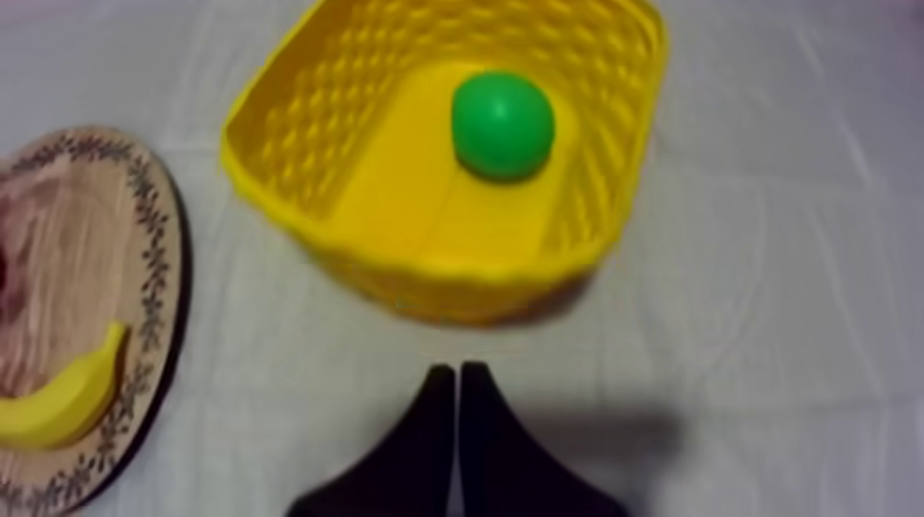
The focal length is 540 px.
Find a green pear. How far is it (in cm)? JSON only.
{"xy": [505, 123], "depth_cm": 29.0}
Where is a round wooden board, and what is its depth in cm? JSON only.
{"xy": [158, 248], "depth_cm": 28.8}
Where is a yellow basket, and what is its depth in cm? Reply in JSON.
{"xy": [411, 261], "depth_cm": 18.6}
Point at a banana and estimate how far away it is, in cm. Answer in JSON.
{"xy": [63, 400], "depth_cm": 22.2}
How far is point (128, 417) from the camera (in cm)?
24.6
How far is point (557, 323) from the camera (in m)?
0.29
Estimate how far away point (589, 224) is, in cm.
25.8
